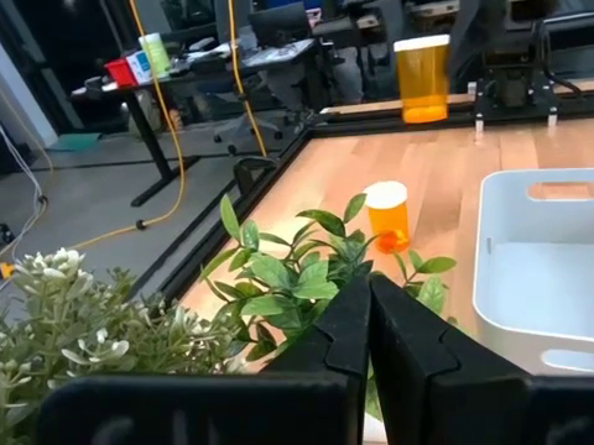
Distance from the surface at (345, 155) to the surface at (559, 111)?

32cm.

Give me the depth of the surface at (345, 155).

63cm.

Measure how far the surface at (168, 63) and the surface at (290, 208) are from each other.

161cm.

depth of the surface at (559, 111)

55cm.

